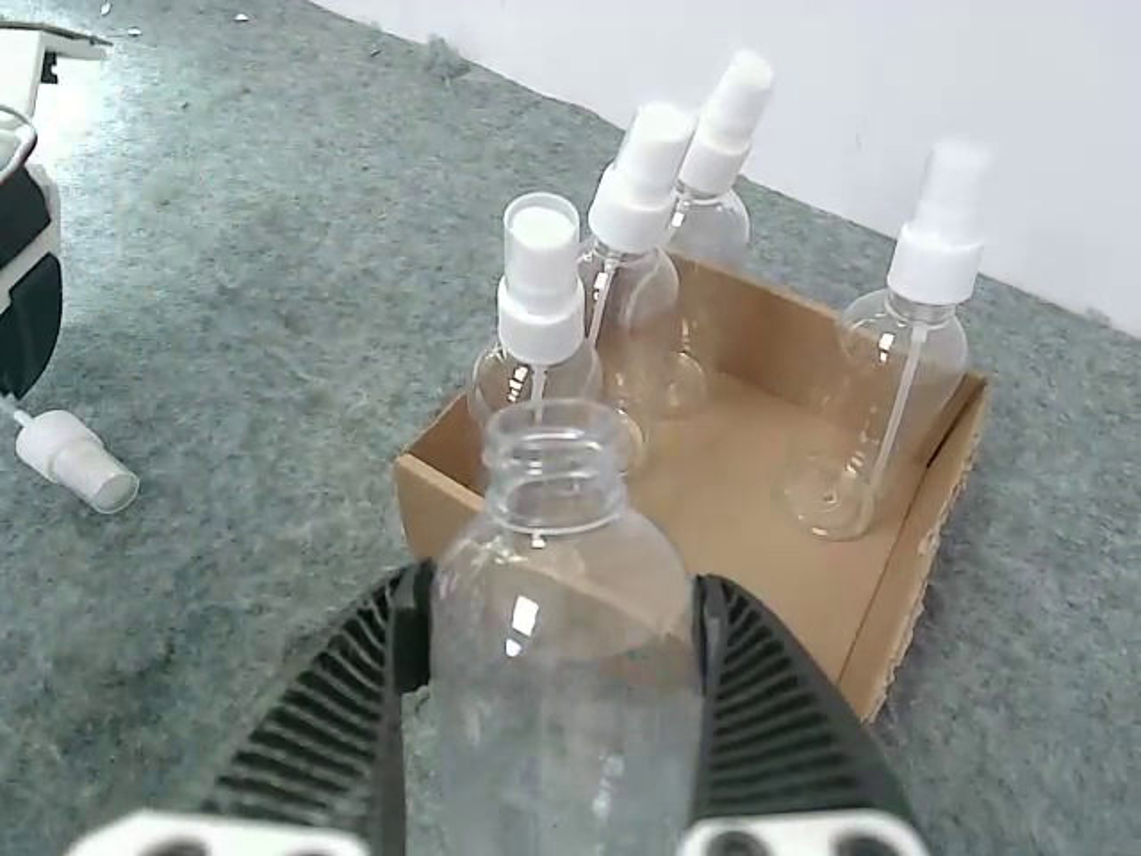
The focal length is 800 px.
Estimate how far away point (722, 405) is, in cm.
42.1
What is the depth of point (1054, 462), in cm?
41.0
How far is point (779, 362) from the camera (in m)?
0.412
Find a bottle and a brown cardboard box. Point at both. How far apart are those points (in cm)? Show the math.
Bottle: at (564, 658), depth ≈ 12.7 cm
Brown cardboard box: at (849, 596), depth ≈ 36.1 cm
Gap across the image ≈ 12.7 cm
Depth gap = 36.1 − 12.7 = 23.4 cm
Distance = √(gap across the image² + depth gap²) = √(12.7² + 23.4²) = 26.6 cm
